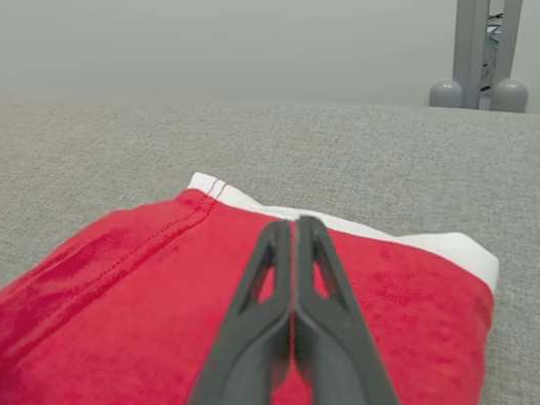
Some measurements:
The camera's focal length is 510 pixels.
The spot at pixel x=291, y=180 appears at a camera distance of 29.0 centimetres.
The range from the camera to the spot at pixel x=420, y=163 is 29.1 centimetres.
The spot at pixel x=80, y=79 sits 80.9 centimetres from the camera.
Looking through the camera, the spot at pixel x=420, y=178 is about 27.8 centimetres away.
Seen from the camera, of the spot at pixel x=270, y=152 and the spot at pixel x=30, y=384 the further one is the spot at pixel x=270, y=152.
As the crow flies, the spot at pixel x=30, y=384 to the spot at pixel x=420, y=178 is 20.6 centimetres.
The spot at pixel x=347, y=214 appears at a camera distance of 26.0 centimetres.
